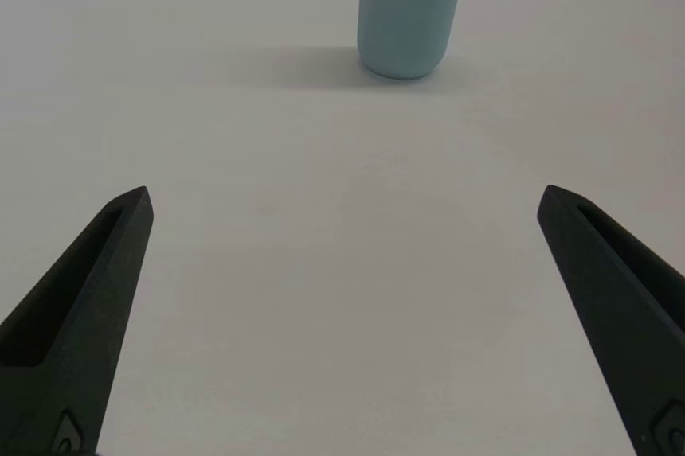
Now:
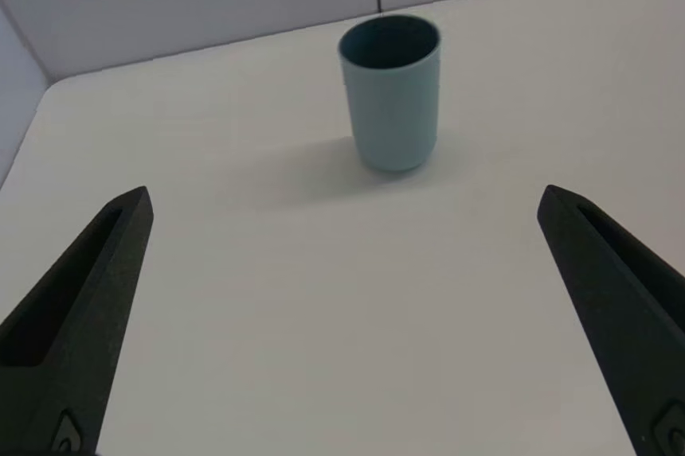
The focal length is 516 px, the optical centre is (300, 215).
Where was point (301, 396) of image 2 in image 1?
[239, 252]
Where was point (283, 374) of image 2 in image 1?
[222, 229]
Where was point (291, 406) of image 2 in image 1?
[224, 260]
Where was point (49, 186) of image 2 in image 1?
[1, 38]
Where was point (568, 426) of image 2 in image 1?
[561, 324]
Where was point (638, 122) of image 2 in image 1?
[650, 85]
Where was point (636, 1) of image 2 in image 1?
[650, 5]
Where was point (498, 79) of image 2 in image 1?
[508, 35]
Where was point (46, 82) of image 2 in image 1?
out of view
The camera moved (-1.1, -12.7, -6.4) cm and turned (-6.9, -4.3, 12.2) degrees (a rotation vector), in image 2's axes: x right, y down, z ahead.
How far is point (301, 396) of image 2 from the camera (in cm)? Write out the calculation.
Match in image 1: (239, 252)
Lens distortion: small
Corrected for the turn = (239, 252) rotated by (6.9, 4.3, -12.2) degrees = (280, 198)
Disparity in y = 198 − 396 = -198 px
Pixels from centre = 198 − 215 = -17 px
Depth = (focal length × move down − pixels from centre × move ahead) ÷ disparity = (516 × (-12.7) − (-17) × (-6.4)) ÷ (-198) = (-6553.2 − 108.8) ÷ (-198) = -6662 ÷ (-198) = 33.6 cm
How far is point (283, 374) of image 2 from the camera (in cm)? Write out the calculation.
Match in image 1: (222, 229)
Lens distortion: small
Corrected for the turn = (222, 229) rotated by (6.9, 4.3, -12.2) degrees = (259, 179)
Disparity in y = 179 − 374 = -195 px
Pixels from centre = 179 − 215 = -36 px
Depth = (focal length × move down − pixels from centre × move ahead) ÷ disparity = (516 × (-12.7) − (-36) × (-6.4)) ÷ (-195) = (-6553.2 − 230.4) ÷ (-195) = -6783.6 ÷ (-195) = 34.8 cm
